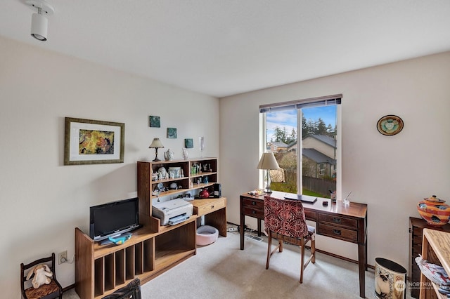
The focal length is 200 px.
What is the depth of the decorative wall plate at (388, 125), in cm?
233.6
